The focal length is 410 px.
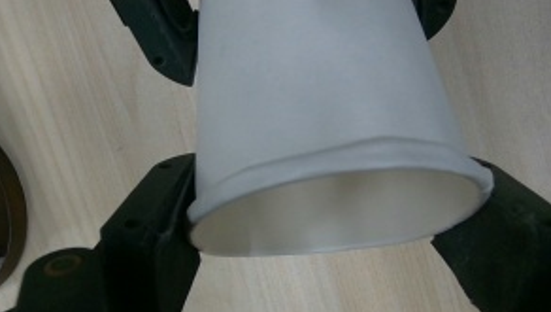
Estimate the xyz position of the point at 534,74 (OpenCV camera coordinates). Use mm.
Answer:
(106, -33, 162)

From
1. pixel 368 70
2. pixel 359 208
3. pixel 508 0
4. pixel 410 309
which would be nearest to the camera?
pixel 368 70

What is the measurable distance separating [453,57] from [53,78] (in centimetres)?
19.0

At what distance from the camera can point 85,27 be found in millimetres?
199

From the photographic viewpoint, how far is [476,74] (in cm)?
16.7

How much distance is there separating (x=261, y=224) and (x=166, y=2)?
0.061 m

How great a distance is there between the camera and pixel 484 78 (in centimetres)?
16.6

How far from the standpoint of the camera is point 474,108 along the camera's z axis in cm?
16.8

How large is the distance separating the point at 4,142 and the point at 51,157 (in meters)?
0.029

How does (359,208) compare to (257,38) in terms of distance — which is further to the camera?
(359,208)

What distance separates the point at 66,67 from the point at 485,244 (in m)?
0.201

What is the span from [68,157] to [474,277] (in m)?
0.197

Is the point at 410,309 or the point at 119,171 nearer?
the point at 410,309

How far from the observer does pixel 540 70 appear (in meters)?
0.161

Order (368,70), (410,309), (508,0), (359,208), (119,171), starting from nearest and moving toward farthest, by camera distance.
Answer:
(368,70) < (359,208) < (508,0) < (410,309) < (119,171)

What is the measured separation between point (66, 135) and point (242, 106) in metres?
0.176

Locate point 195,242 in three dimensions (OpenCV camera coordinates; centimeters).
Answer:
(-1.6, 1.7, 8.3)

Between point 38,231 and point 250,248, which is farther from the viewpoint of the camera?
point 38,231

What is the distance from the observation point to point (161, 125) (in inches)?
7.79

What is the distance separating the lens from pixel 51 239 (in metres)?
0.219

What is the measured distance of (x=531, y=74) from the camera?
162 mm

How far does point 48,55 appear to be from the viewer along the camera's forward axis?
20.5 cm

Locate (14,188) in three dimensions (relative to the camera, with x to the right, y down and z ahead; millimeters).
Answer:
(-136, 17, 214)
